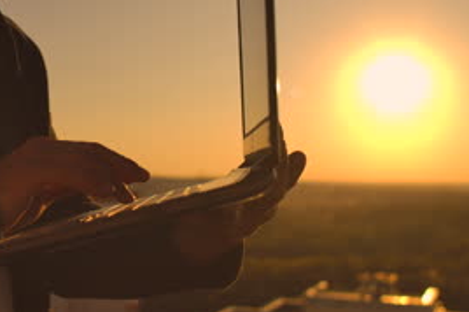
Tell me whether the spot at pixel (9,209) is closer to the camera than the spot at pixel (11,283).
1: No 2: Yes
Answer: 2
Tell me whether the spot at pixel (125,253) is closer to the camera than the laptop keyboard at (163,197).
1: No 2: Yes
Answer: 1
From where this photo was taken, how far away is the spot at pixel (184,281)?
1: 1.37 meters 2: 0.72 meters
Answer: 1
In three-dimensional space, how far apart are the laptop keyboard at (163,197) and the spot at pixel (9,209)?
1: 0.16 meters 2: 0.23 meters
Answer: 1
